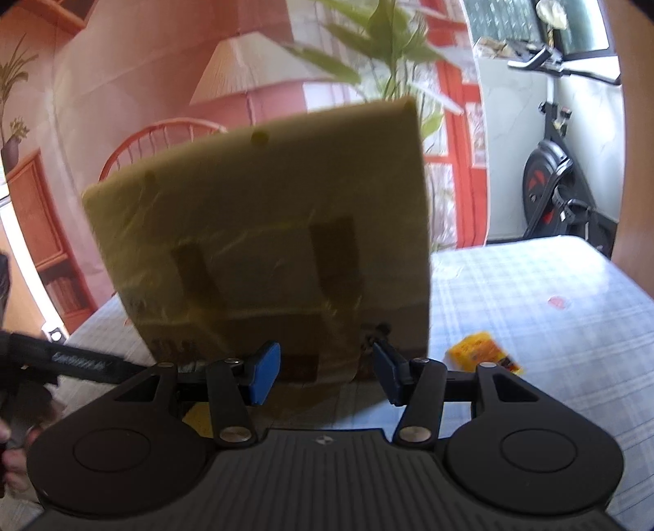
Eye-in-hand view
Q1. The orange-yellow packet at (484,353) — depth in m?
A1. 0.235

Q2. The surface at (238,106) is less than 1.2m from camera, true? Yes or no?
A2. Yes

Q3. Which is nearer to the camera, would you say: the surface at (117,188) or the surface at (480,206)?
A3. surface at (117,188)

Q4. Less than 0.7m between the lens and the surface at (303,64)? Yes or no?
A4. Yes

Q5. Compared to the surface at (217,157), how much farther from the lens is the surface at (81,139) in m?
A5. 0.302

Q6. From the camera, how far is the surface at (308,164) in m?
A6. 0.171

